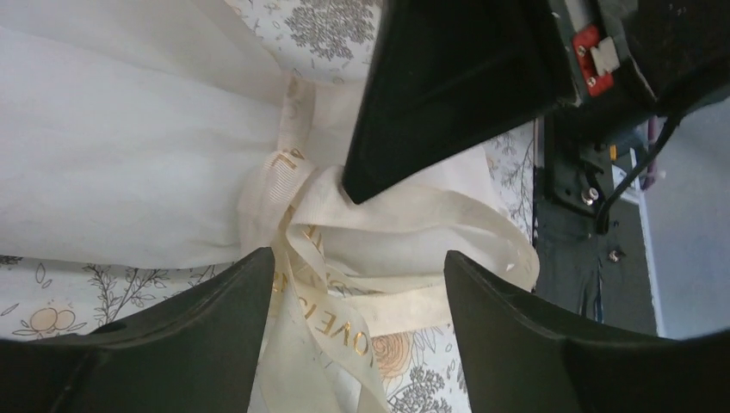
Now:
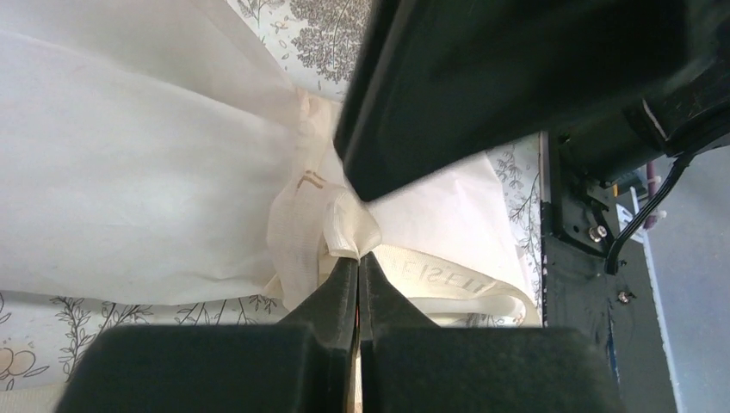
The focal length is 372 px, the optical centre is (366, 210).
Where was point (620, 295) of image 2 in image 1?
[610, 254]
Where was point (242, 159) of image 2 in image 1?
[237, 139]
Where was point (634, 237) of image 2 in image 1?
[628, 198]
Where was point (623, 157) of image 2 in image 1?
[616, 119]
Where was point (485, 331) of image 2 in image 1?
on the gripper
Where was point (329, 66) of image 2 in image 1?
[322, 44]
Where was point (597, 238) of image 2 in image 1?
[589, 200]
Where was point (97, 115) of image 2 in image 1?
[107, 106]
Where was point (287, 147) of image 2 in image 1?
[277, 126]
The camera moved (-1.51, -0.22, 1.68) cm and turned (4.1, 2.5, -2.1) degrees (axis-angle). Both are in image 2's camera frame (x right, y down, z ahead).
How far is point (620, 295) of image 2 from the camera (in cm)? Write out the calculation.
In image 1: (610, 254)
Lens distortion: small
Corrected for the turn = (610, 254) rotated by (-4.1, -2.5, 2.1) degrees = (588, 288)
Parallax in x = 588 − 620 = -32 px
Pixels from centre = 588 − 366 = 222 px
Depth = (focal length × move right − pixels from centre × move ahead) ÷ parallax = (372 × (-1.51) − 222 × 1.68) ÷ (-32) = (-561.72 − 372.96) ÷ (-32) = -934.68 ÷ (-32) = 29.2 cm
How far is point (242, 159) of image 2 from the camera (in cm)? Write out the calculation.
In image 1: (237, 139)
Lens distortion: small
Corrected for the turn = (237, 139) rotated by (-4.1, -2.5, 2.1) degrees = (222, 160)
Parallax in x = 222 − 242 = -20 px
Pixels from centre = 222 − 366 = -144 px
Depth = (focal length × move right − pixels from centre × move ahead) ÷ parallax = (372 × (-1.51) − (-144) × 1.68) ÷ (-20) = (-561.72 − (-241.92)) ÷ (-20) = -319.8 ÷ (-20) = 16.0 cm
